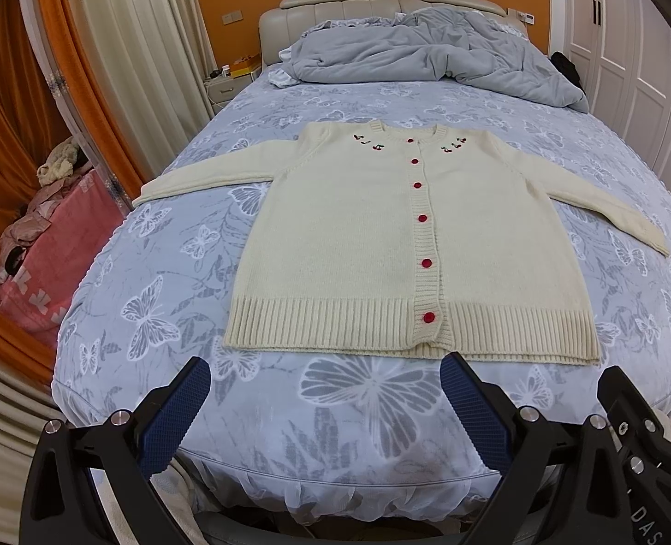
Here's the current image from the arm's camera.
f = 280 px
1. What's the z-distance of the spot at pixel <299, 181> from the camera?
Close to 47.0 cm.
2. In terms of distance to the camera, which is greater: the spot at pixel <317, 410> or the bed near <176, 269>?
It's the bed near <176, 269>.
3. What's the z-distance of the spot at pixel <361, 184> from the camera?
The depth is 44.8 cm.
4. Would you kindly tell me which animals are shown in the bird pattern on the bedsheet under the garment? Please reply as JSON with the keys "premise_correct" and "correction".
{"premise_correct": false, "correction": "The sheet's pattern shows butterflies, not birds."}
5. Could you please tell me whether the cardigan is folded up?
No, it's spread out flat.
6. Is the spot at pixel <325, 204> or the spot at pixel <433, 400> the nearer one?
The spot at pixel <433, 400> is closer.
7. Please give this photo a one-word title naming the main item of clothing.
Cardigan
